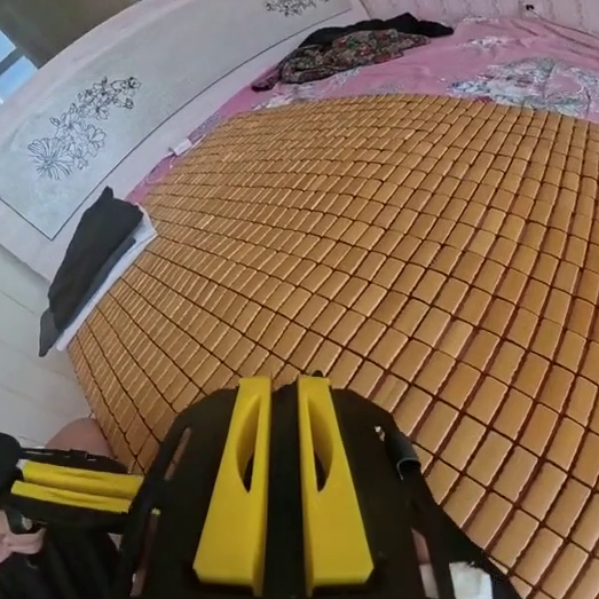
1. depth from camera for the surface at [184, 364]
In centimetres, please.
36 centimetres
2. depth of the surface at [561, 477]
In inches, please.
6 inches
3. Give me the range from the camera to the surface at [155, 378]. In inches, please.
15 inches
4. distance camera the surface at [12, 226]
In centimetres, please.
70 centimetres
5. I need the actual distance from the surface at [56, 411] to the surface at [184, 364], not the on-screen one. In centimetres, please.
113 centimetres
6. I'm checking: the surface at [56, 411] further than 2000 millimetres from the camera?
no
